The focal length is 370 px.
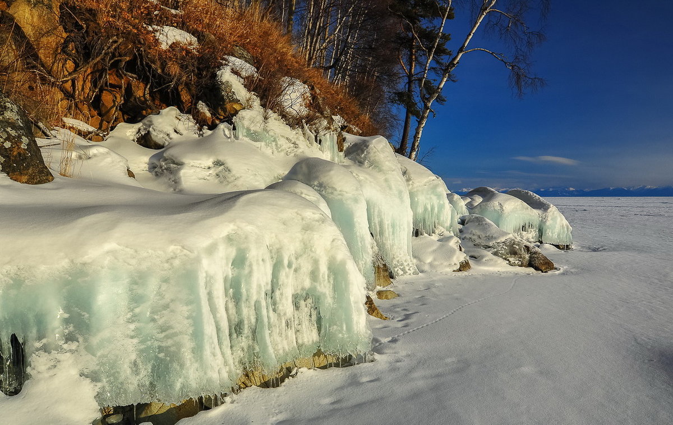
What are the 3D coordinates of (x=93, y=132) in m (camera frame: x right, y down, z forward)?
(-3.11, -1.02, 4.77)

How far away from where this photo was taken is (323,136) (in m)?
6.25

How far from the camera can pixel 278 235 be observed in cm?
257

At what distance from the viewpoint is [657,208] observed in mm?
29484

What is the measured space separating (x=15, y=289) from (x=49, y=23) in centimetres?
445

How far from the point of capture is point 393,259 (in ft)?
18.4

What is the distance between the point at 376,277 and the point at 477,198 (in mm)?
7135

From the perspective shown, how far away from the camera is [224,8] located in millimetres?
6953

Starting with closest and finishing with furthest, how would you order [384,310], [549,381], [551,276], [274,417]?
[274,417] → [549,381] → [384,310] → [551,276]

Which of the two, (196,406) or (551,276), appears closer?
(196,406)

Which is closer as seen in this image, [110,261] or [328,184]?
[110,261]

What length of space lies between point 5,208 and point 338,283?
2.15 metres

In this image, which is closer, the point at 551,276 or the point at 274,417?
the point at 274,417

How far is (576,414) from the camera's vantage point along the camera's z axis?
217 cm

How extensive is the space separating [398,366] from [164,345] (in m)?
1.63

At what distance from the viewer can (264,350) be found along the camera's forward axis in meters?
2.39

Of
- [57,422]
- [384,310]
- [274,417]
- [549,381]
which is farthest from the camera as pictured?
[384,310]

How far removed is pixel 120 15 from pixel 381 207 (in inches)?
178

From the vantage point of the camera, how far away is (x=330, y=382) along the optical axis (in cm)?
253

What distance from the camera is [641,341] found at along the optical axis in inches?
129

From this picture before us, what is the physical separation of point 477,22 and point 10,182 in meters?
11.1

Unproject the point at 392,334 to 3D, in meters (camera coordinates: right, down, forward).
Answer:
(0.51, 1.12, 3.40)

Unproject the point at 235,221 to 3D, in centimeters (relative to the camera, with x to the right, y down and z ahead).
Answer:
(-66, 6, 241)
